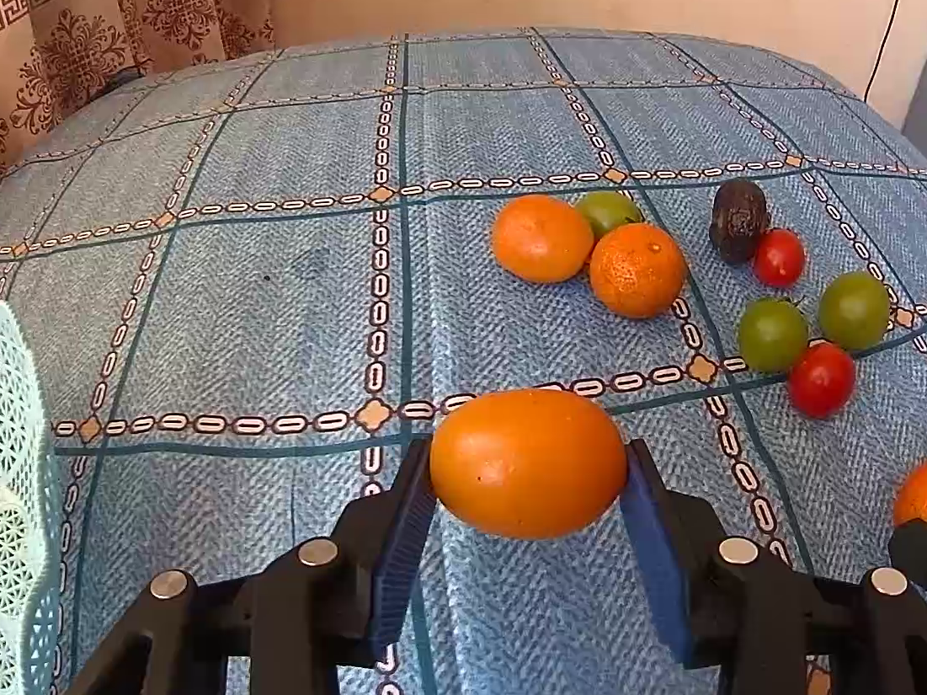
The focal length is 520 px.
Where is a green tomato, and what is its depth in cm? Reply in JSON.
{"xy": [770, 333], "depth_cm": 18.5}
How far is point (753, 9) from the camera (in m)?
0.97
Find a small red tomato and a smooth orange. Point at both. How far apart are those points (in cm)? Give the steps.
Small red tomato: pixel (822, 382), depth ≈ 17.2 cm
Smooth orange: pixel (522, 462), depth ≈ 10.3 cm
Gap in the image plane ≈ 11.3 cm
Depth gap = 17.2 - 10.3 = 6.9 cm
Total distance = √(gap in the image plane² + depth gap²) = √(11.3² + 6.9²) = 13.2 cm
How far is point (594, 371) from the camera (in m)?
0.19
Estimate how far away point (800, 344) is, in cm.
18.4
